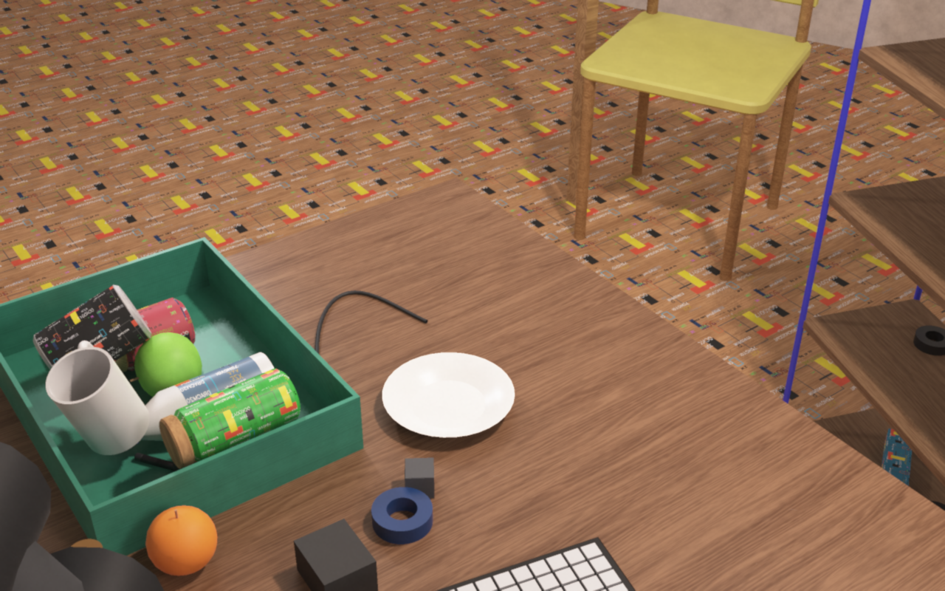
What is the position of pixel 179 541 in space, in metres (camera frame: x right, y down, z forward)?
(-0.280, 0.234, 1.095)

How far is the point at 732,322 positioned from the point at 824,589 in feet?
4.92

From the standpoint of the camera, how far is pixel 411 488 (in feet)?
3.95

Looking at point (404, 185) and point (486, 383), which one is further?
point (404, 185)

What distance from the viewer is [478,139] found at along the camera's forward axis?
10.881 ft

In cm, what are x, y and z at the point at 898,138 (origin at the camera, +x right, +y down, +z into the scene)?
(123.8, -45.5, 332.9)

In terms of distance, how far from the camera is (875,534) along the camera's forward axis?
1.18 metres

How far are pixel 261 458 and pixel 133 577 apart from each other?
1.092 feet

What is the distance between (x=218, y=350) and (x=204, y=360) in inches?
0.98

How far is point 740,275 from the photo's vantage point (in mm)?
2739

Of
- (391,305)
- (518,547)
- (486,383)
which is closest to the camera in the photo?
(518,547)

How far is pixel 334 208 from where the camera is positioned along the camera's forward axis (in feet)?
9.82

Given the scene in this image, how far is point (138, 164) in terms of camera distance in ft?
10.47

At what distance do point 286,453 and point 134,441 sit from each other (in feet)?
0.53

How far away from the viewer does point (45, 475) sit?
124.8 cm

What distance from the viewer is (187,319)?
1387mm

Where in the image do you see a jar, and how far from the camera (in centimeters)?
[229, 417], 118.3 centimeters

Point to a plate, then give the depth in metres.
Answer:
[448, 394], 1.355 metres

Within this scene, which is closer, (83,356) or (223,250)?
(83,356)
